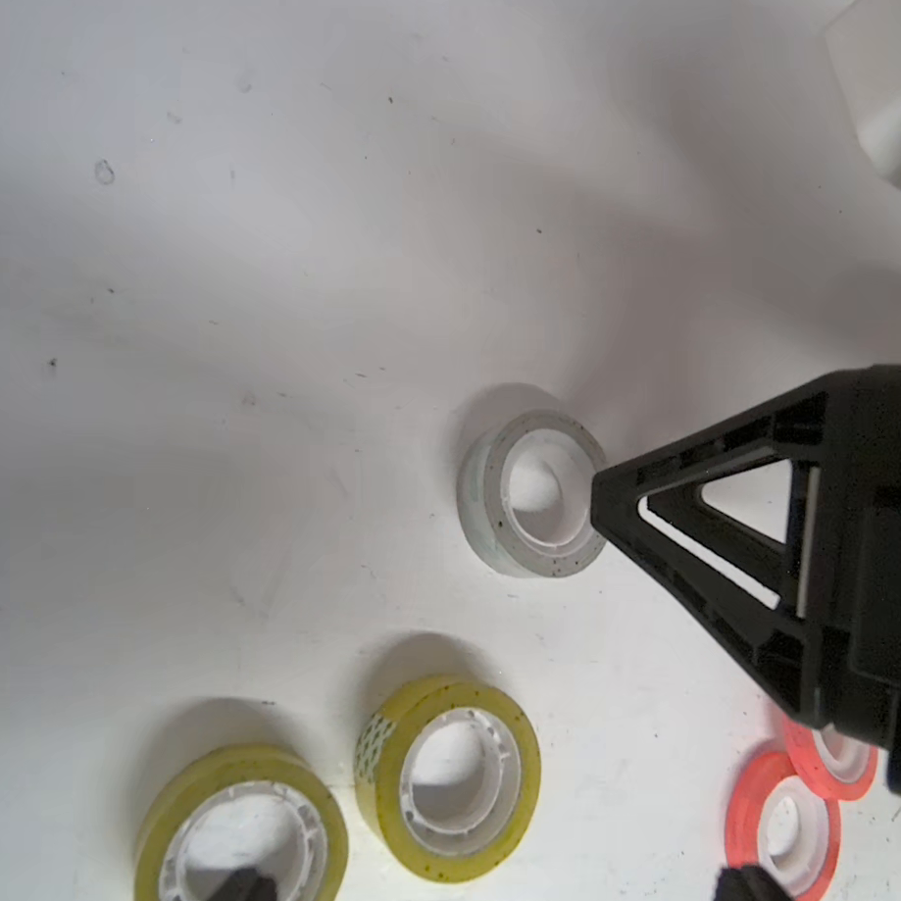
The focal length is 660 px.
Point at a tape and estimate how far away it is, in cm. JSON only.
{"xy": [247, 811], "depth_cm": 16.4}
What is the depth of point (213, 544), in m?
0.166
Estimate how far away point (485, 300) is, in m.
0.209
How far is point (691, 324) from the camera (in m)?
0.250
